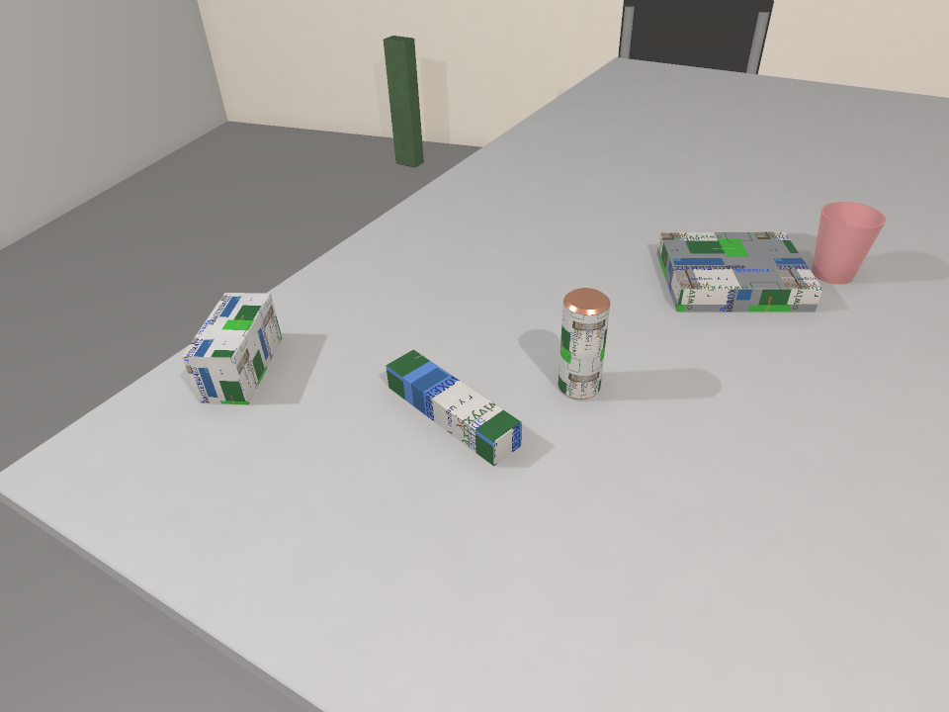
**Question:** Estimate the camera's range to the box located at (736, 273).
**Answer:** 97.6 centimetres

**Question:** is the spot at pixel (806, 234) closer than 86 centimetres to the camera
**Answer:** No

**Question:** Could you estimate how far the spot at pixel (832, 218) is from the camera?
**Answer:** 102.2 centimetres

